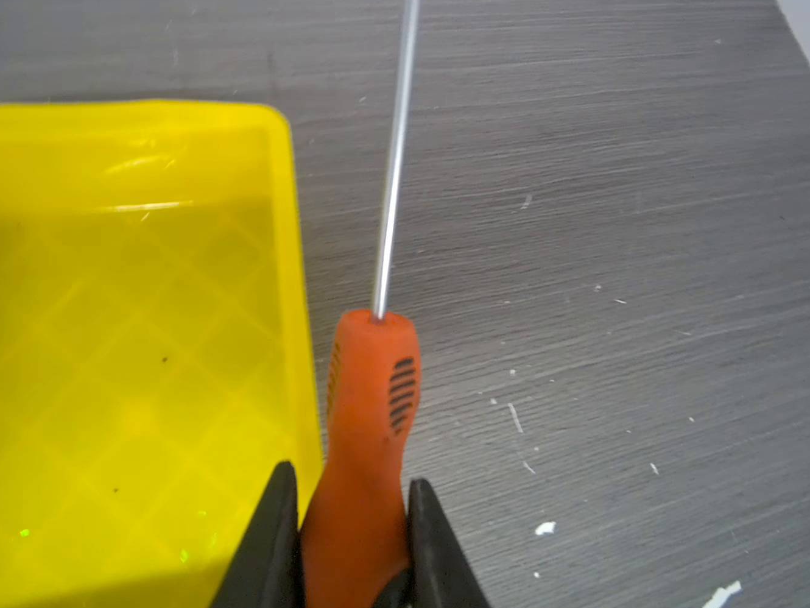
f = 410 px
fingertips to the small screwdriver located at column 354, row 541 under 6.4 cm? Answer: yes
